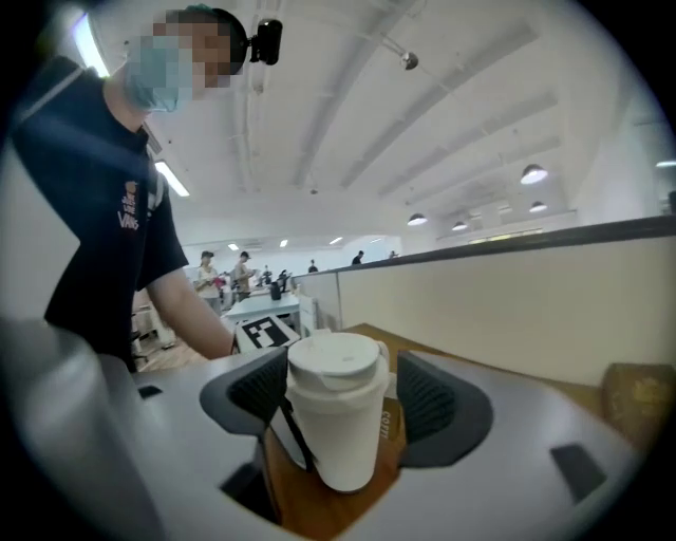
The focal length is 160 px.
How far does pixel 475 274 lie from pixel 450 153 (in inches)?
171.90

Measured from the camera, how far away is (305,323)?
3.832 ft

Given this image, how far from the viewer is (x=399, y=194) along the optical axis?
4.901 metres

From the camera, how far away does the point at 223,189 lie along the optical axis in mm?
3507

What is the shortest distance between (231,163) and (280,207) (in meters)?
1.805

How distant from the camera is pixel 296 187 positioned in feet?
14.289

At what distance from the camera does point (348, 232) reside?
16.461 feet

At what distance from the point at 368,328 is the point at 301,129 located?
11.271 ft

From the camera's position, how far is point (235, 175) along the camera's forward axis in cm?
315.8

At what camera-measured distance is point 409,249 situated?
18.491ft

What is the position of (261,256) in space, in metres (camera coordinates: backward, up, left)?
(-5.465, 0.572, 2.893)

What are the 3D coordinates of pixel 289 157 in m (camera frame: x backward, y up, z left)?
(-3.064, 2.575, 1.142)

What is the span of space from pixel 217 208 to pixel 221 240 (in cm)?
94.3

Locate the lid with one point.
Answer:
(337, 365)

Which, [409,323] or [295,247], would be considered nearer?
[409,323]

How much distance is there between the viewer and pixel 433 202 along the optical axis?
4852mm

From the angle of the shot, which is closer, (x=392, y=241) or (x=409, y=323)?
(x=409, y=323)

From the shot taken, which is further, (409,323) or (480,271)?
(409,323)
